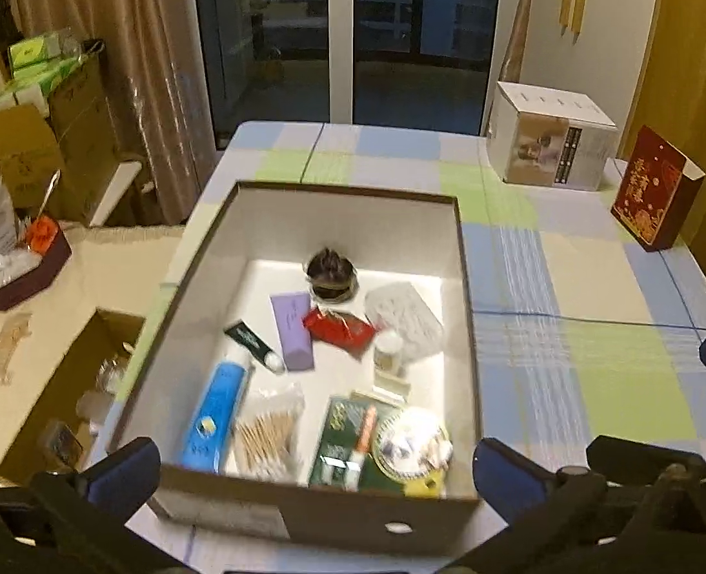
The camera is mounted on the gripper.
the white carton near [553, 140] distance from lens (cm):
63.6
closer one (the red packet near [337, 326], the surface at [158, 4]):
red packet near [337, 326]
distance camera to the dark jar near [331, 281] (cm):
47.4
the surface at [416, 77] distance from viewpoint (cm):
202.1
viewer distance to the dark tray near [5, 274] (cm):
81.4
